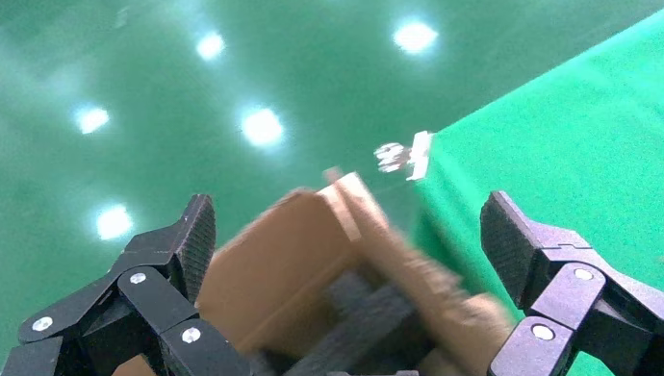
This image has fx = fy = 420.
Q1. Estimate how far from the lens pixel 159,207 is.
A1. 0.599 m or so.

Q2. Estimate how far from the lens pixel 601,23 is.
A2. 0.579 m or so.

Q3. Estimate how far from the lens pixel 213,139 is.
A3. 0.632 m or so.

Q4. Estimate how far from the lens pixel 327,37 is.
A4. 0.675 m or so.

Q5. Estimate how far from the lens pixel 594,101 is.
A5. 0.520 m or so.

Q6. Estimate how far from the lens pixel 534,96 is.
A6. 0.541 m or so.

